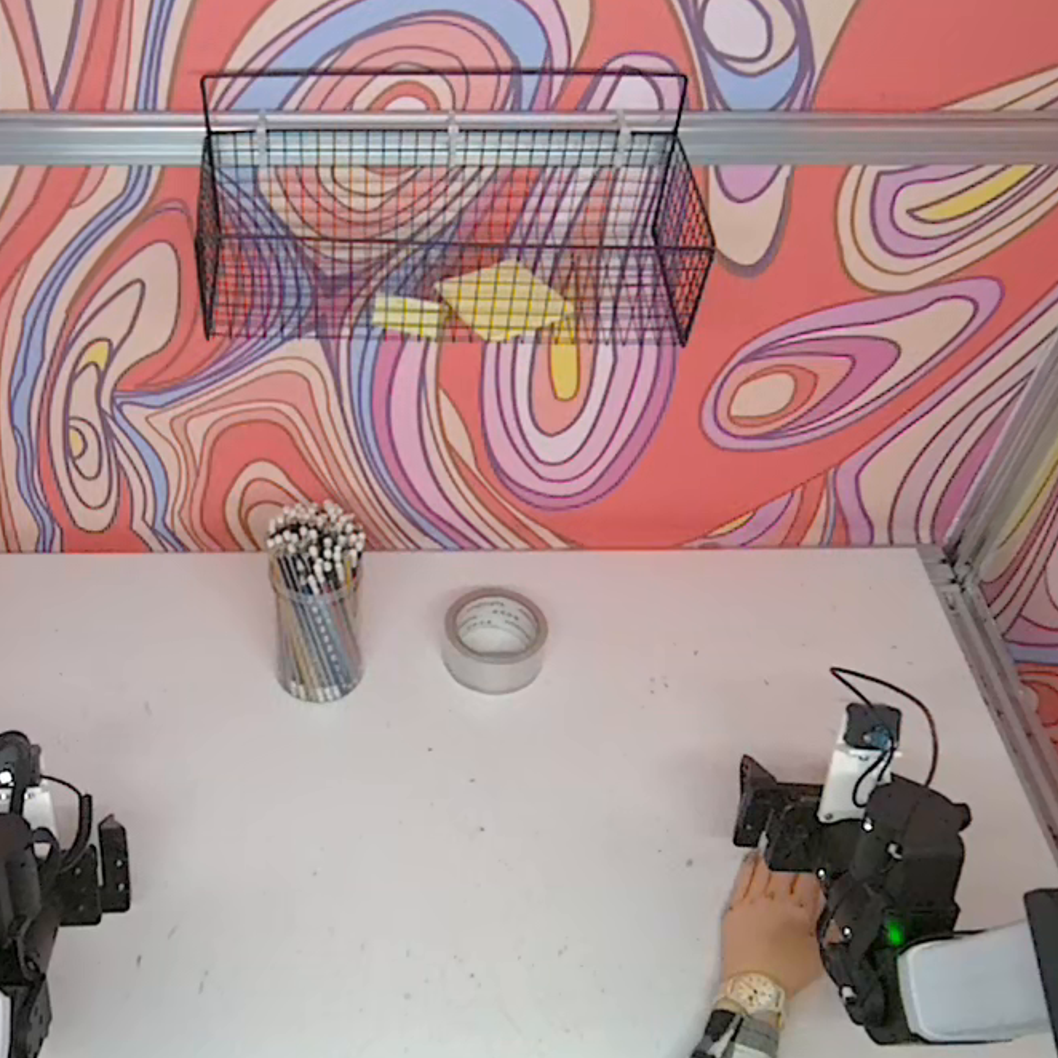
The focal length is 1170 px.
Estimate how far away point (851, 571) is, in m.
1.267
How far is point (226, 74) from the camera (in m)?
0.905
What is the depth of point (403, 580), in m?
1.257
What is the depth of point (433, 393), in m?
1.128
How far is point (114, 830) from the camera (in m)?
0.881
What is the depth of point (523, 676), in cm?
112.5
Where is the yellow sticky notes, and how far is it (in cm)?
(494, 301), 93.2 cm
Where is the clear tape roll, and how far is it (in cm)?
(491, 638), 115.1 cm
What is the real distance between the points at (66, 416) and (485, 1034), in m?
0.694
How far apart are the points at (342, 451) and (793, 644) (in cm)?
48.7
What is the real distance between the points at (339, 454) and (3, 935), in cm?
62.4
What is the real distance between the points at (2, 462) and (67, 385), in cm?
12.6
